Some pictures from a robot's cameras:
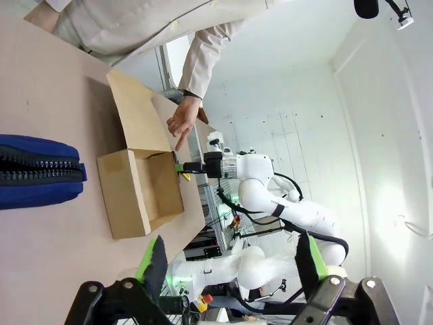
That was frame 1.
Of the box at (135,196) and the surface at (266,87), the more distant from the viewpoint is the surface at (266,87).
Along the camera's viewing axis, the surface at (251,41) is 2.34 meters out.
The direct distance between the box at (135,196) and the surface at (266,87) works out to 3.22 meters.
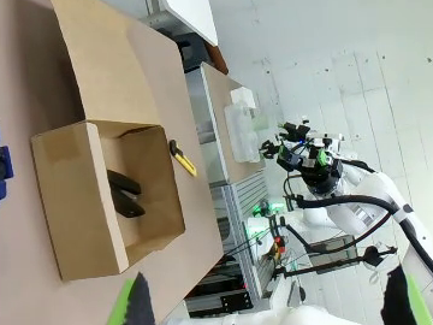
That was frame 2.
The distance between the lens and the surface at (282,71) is 3.40 meters.
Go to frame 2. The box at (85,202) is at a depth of 0.49 meters.
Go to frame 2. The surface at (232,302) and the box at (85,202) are 1.71 meters apart.
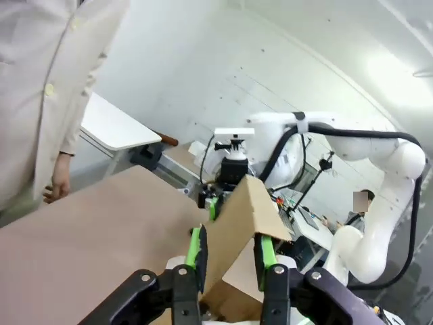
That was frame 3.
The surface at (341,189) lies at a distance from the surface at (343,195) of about 0.10 meters.
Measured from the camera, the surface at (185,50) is 2.79 meters away.
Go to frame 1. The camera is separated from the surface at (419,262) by 1.71 meters.
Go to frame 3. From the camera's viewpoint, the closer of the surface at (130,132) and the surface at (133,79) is the surface at (130,132).
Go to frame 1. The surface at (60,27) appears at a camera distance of 0.51 meters.
